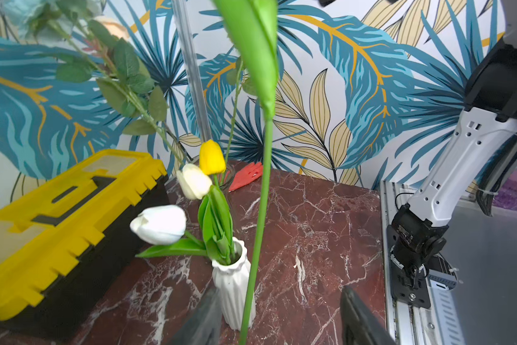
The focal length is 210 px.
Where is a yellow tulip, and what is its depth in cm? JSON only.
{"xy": [213, 166], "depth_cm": 27.0}
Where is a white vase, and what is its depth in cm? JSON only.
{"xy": [229, 276], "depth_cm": 30.0}
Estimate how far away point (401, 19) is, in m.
0.520
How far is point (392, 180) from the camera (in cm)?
75.1
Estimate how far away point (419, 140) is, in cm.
65.2
